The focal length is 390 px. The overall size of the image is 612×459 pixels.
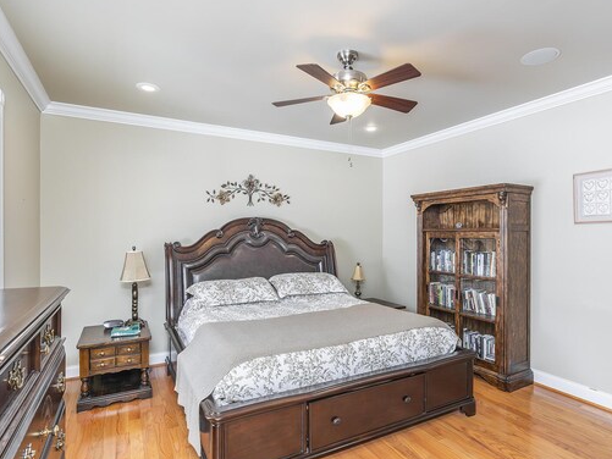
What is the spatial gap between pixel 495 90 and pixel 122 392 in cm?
406

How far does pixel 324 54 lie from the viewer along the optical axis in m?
2.61

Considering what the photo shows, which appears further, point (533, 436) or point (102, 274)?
point (102, 274)

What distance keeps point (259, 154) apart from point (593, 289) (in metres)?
3.64

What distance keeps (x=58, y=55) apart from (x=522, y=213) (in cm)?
393

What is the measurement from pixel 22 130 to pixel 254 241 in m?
2.27

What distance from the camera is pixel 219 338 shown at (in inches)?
105

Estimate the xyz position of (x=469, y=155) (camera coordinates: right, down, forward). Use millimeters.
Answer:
(1822, -819, 4170)

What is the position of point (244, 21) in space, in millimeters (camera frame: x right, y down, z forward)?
(-352, -1217, 2266)

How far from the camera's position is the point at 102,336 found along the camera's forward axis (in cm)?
343

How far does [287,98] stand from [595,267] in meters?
2.99

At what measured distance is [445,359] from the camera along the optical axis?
2861mm

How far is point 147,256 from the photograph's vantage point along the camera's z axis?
4.15 m

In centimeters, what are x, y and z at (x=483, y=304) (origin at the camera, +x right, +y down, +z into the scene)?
(175, 74, 370)

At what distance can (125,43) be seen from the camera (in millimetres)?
2576

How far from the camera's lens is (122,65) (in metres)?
2.90

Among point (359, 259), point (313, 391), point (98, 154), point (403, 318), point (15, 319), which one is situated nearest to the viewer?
point (15, 319)

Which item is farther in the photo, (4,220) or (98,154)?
(98,154)

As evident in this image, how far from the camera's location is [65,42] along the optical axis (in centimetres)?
259

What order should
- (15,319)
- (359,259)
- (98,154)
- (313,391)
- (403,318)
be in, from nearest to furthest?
(15,319) → (313,391) → (403,318) → (98,154) → (359,259)

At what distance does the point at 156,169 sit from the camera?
13.8 ft

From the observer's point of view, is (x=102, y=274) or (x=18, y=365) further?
(x=102, y=274)

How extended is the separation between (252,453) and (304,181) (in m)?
3.35
